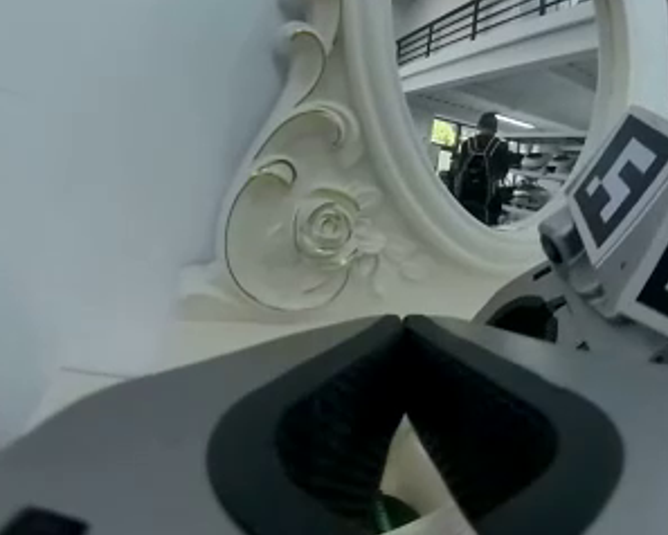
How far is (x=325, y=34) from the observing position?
24.1 cm

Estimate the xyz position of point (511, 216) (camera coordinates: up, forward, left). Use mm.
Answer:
(55, 404, -230)

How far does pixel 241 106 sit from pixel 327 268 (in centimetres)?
16.4

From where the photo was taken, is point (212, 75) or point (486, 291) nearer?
point (212, 75)

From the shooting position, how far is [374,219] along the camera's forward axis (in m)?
0.32

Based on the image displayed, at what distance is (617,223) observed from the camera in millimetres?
99

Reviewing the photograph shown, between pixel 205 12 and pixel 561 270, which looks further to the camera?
pixel 205 12

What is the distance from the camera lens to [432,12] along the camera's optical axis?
301mm

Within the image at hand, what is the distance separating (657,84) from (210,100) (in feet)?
2.98

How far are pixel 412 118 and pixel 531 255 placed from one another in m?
0.23

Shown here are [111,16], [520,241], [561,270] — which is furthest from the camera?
[520,241]

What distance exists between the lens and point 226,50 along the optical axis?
260 millimetres

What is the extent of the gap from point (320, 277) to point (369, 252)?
0.173 feet

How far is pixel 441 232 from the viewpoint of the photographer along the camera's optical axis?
0.33m

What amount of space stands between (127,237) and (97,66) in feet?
0.50

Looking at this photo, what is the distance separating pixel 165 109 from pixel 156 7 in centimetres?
9.3

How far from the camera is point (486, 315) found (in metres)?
0.21

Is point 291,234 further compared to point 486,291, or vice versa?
point 486,291

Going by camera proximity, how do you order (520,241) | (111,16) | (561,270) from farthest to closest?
(520,241), (111,16), (561,270)

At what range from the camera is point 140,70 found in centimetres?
25.2

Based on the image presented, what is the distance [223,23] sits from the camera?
0.819 ft

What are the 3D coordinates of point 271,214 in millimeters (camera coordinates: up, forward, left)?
(42, 288, 53)

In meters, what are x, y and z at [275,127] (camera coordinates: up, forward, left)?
(0.111, 0.263, 0.051)
